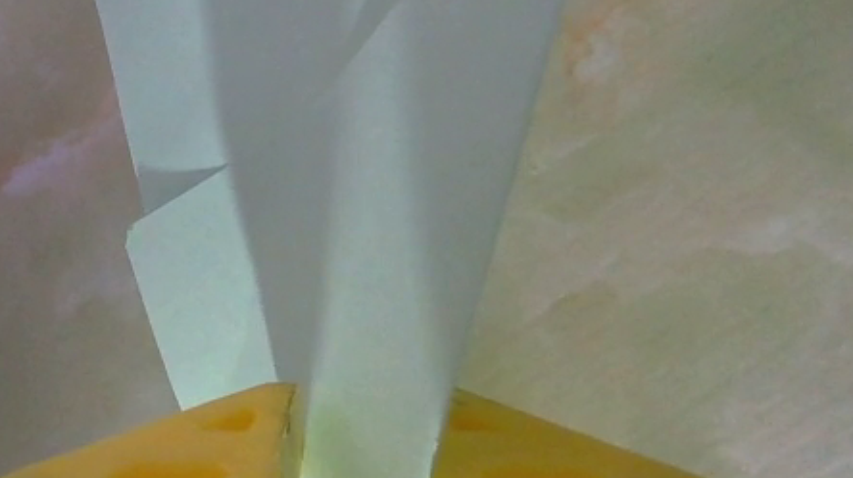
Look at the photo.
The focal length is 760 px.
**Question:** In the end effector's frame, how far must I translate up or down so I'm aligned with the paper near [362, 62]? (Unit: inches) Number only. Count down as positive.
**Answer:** -1.0

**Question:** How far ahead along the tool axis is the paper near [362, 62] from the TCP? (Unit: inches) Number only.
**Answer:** 1.5

